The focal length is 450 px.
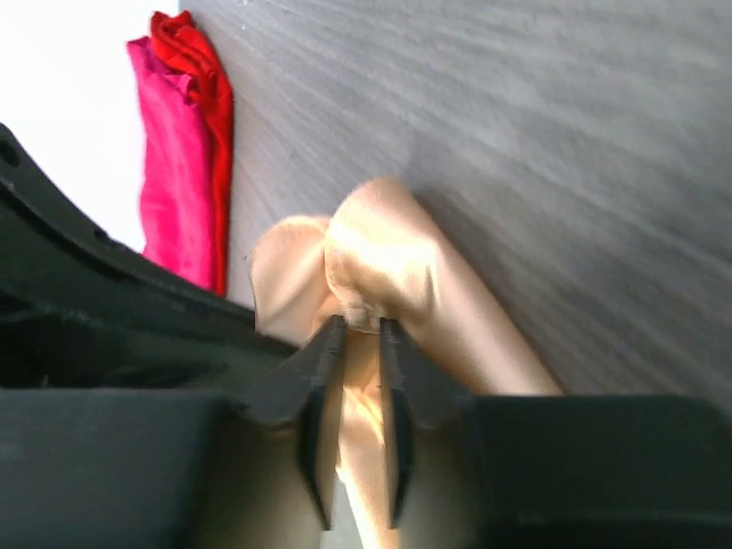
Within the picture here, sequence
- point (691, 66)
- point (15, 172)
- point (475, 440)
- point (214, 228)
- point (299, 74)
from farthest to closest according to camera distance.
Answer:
point (214, 228) → point (299, 74) → point (15, 172) → point (691, 66) → point (475, 440)

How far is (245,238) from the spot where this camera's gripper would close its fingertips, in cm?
20.5

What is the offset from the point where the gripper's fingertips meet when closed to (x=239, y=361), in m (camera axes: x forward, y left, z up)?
(-0.012, 0.037, -0.009)

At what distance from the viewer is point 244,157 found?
12.17 inches

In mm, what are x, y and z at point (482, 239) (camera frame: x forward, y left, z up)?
(121, -31, 9)

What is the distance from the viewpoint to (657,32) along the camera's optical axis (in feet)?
0.257

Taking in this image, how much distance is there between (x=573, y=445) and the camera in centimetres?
3.2

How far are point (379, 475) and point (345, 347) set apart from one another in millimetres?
43

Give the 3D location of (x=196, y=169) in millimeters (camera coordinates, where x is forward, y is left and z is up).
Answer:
(338, 130, 79)

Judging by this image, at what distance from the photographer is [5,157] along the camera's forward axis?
11.9cm

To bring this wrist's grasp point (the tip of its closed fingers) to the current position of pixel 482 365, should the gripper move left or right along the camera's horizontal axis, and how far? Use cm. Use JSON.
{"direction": "right", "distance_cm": 3.1}

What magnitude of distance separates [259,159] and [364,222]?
0.575 feet

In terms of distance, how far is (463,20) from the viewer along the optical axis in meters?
0.118

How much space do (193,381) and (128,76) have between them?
0.510m

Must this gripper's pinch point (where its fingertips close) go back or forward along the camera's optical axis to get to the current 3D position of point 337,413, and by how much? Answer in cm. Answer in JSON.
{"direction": "back", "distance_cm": 3.5}

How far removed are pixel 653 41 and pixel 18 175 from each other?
149 mm

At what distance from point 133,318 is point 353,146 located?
0.103 metres

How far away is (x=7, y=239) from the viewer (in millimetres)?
102

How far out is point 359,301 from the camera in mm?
136

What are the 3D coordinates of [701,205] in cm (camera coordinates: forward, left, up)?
(7.5, -5.7, 1.2)

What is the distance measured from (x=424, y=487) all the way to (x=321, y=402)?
2.9 cm

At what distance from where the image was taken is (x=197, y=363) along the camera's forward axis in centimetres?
13.3

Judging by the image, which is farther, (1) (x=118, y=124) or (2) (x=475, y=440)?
(1) (x=118, y=124)

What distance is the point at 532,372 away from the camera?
0.106 meters

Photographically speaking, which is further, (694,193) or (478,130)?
(478,130)

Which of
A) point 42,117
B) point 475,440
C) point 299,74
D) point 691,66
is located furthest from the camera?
point 42,117
